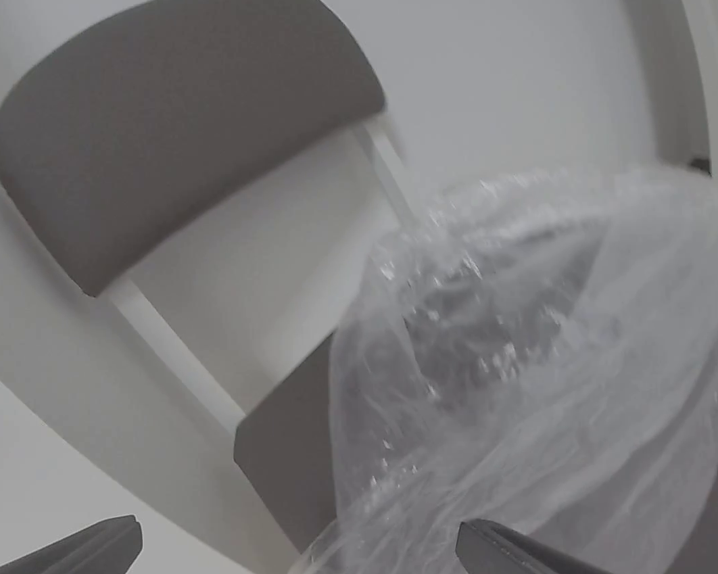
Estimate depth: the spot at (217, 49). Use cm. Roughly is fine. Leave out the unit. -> 27
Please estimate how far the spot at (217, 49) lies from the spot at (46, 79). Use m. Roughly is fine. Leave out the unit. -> 0.15
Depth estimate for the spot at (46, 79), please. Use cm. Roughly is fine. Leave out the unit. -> 19
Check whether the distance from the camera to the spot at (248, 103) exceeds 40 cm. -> no
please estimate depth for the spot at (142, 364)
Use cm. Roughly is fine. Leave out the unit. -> 27
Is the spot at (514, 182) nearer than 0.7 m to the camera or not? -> yes
